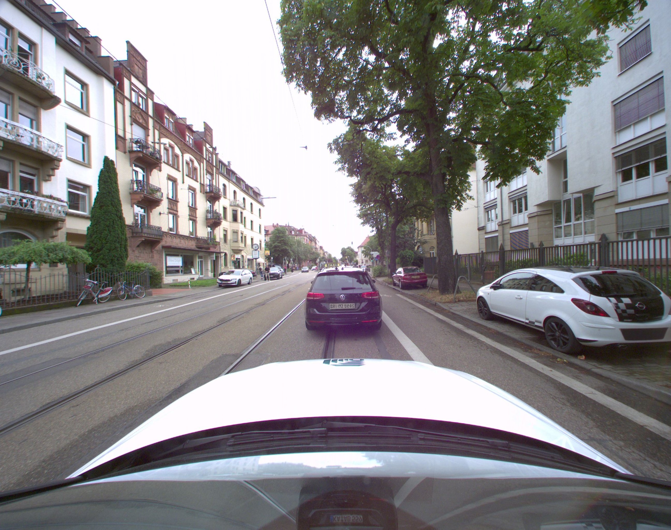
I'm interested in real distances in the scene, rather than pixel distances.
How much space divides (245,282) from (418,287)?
15.3 meters

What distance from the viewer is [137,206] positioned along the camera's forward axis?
71.5ft

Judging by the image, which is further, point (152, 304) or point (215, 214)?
point (215, 214)

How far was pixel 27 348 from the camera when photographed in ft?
17.3

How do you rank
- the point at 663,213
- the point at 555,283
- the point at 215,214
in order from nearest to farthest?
the point at 555,283
the point at 663,213
the point at 215,214

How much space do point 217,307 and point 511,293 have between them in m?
9.87

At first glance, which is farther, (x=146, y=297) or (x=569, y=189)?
(x=569, y=189)

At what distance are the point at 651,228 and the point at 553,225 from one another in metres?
6.07

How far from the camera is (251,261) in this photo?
48.5 meters

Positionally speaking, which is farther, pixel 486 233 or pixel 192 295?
pixel 486 233

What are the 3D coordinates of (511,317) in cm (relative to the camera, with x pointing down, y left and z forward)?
(125, -399, 586)

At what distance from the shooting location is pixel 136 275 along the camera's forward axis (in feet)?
62.7

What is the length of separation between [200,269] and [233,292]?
19.5m

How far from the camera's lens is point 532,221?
1906 cm

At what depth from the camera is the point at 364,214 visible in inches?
1179

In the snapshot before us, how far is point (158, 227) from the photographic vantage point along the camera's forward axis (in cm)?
2378

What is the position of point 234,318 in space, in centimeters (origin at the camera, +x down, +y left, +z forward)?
(164, 319, 760)

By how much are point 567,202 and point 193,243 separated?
1376 inches

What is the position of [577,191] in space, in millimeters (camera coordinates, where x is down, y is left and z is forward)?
(-4374, -14659, 15509)

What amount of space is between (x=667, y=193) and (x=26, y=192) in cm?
3395

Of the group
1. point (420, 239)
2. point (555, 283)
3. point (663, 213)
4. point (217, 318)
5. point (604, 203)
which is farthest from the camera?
point (420, 239)

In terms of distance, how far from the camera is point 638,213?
1231 cm

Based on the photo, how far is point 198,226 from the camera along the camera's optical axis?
3052 cm
